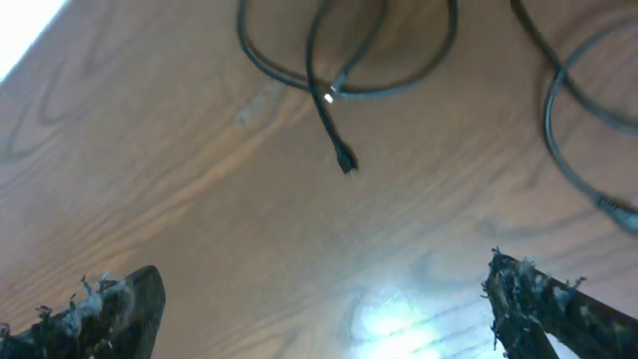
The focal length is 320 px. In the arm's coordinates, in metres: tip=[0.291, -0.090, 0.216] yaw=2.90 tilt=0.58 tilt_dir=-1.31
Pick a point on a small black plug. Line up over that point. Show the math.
Small black plug: pixel (621, 210)
Going straight down, the gripper lands at: (388, 231)
Gap right in the picture: about 0.184 m
Gap up in the picture: about 0.022 m
Picture right, in the arm's axes = (cos(yaw), sin(yaw)) = (cos(2.90), sin(2.90)) = (-0.971, 0.239)
Picture up, in the arm's axes = (-sin(yaw), cos(yaw)) = (-0.239, -0.971)
Move = gap right * picture right + gap up * picture up = 0.184 * (-0.971, 0.239) + 0.022 * (-0.239, -0.971) = (-0.184, 0.023) m
Goal = tip + move = (0.291, -0.090) + (-0.184, 0.023) = (0.107, -0.067) m
Length of the move = sqrt((-0.184)^2 + 0.023^2) = 0.185 m
Lined up to begin with (within 0.02 m)? 0.185 >= 0.02, so no
